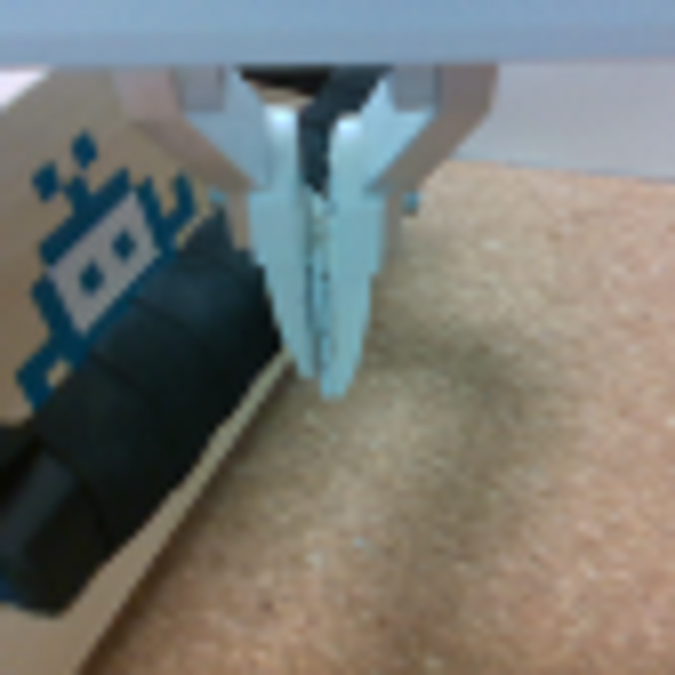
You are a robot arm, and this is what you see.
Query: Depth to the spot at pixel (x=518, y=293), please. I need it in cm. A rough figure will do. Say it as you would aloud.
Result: Thirty-nine centimetres.
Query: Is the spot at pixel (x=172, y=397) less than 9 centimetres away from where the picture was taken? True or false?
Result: False.
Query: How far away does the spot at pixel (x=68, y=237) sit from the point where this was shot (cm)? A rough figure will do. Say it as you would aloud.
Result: Nineteen centimetres.
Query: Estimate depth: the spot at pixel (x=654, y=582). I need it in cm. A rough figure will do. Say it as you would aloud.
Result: Twenty-eight centimetres.
